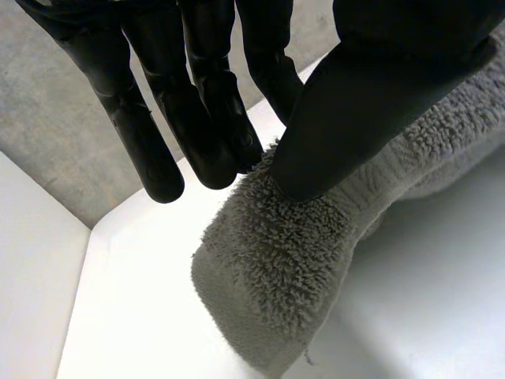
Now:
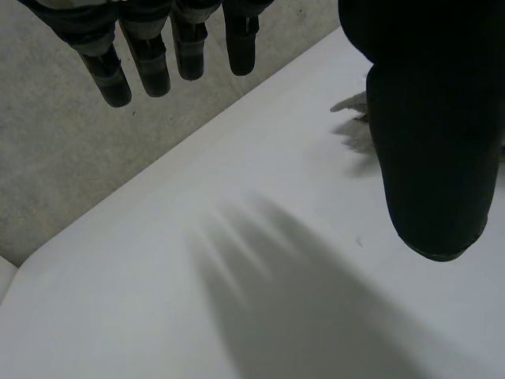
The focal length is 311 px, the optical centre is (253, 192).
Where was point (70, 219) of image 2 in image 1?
[129, 193]
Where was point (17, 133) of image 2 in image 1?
[93, 124]
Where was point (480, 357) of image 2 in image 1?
[396, 255]
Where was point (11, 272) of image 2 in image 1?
[87, 232]
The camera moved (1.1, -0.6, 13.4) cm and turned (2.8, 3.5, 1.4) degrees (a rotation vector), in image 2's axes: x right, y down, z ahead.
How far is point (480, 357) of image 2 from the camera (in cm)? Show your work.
Same point in image 1: (396, 255)
Lens distortion: small
With the camera's turn undone = (396, 255) rotated by (-2.8, -3.5, -1.4) degrees = (377, 266)
Parallax in x = 377 - 480 = -103 px
Pixels from centre = 377 - 253 = 124 px
Depth = (focal length * move right - pixels from centre * move ahead) / parallax = (311 * 1.1 - 124 * 13.4) / (-103) = (342.1 - 1661.6) / (-103) = -1319.5 / (-103) = 12.8 cm
